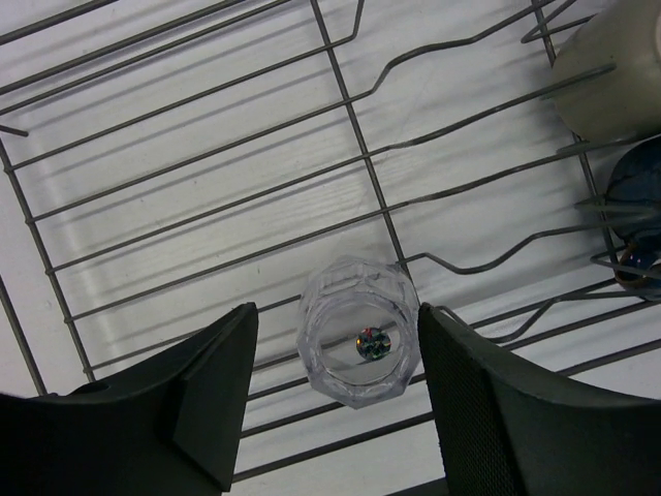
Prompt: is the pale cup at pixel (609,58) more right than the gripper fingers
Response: yes

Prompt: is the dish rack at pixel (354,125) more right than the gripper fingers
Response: yes

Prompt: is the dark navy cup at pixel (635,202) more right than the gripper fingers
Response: yes

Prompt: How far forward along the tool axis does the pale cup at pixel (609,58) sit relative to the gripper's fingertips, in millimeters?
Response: 94 millimeters

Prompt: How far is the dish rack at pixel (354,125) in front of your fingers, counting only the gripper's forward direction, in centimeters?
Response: 12.6 centimeters

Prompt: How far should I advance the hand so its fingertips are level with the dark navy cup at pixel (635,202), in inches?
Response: 2.5 inches

